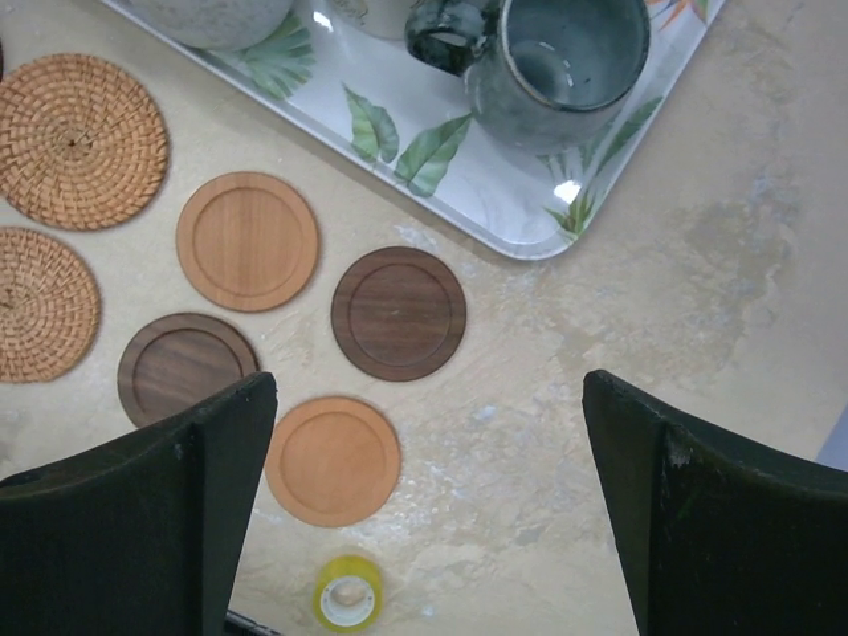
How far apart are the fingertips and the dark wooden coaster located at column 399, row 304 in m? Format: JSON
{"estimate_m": 0.202}
